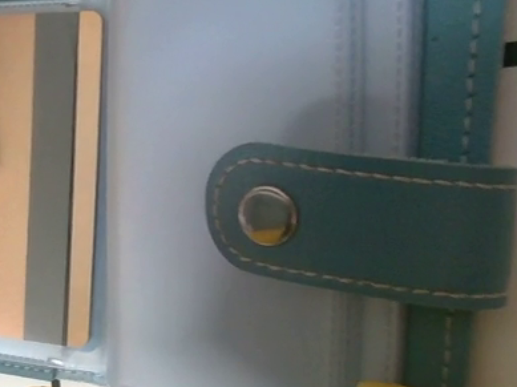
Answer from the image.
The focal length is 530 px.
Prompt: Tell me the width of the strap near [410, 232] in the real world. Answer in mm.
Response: Maybe 21 millimeters.

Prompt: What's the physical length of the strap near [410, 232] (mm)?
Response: I'd put the strap near [410, 232] at 46 millimeters.

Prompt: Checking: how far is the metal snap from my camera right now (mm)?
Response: Depth: 85 millimeters.

